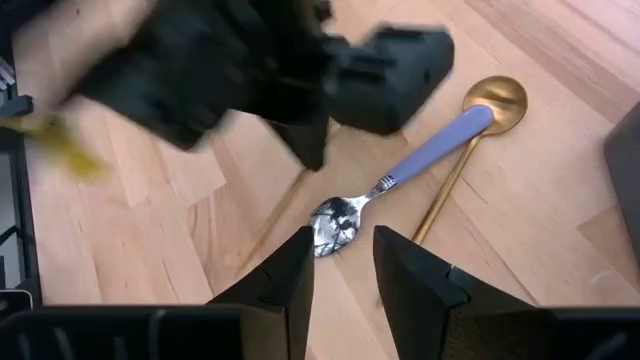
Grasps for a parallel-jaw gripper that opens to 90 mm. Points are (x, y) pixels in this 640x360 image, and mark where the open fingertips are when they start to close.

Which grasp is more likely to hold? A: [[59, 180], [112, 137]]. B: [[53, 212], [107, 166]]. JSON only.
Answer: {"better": "A", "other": "misses"}

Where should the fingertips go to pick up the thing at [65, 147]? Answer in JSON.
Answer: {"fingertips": [[70, 176], [87, 135]]}

